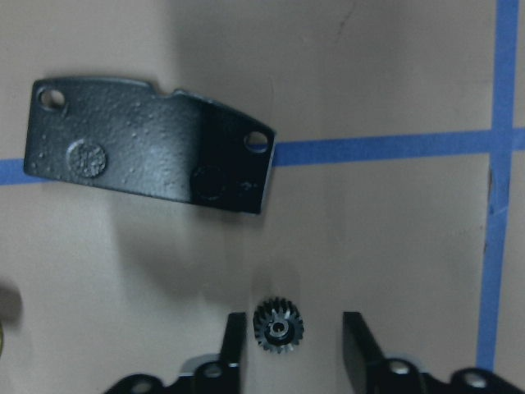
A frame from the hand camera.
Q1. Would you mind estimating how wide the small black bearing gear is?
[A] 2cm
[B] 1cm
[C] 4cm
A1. A

